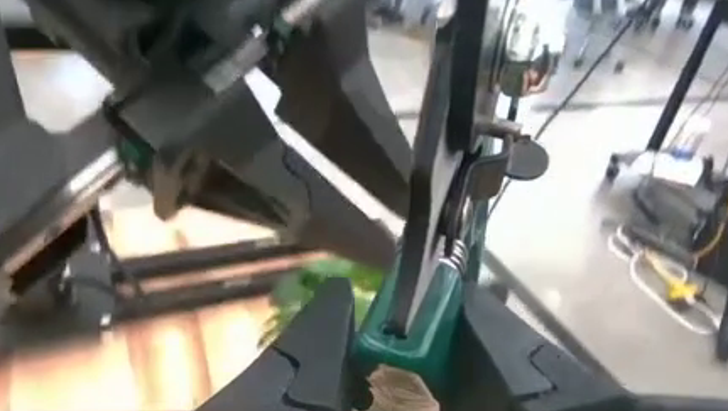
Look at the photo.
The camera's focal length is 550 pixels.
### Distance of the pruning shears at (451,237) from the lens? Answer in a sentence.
I'd estimate 9.3 cm.

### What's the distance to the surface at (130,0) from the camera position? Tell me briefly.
14.2 cm.

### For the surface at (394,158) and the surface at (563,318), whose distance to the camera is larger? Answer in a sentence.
The surface at (563,318) is farther.

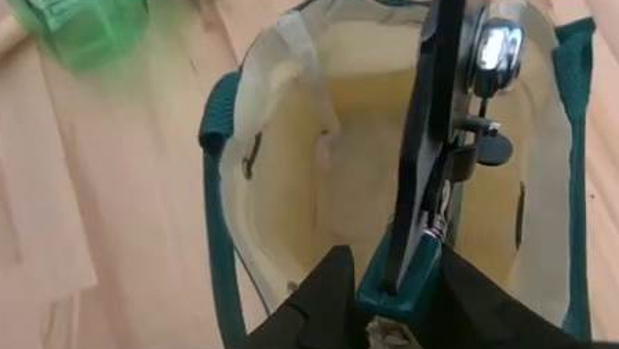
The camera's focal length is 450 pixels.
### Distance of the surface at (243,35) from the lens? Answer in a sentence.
I'd estimate 33.7 cm.

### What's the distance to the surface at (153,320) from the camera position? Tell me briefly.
30.2 cm.

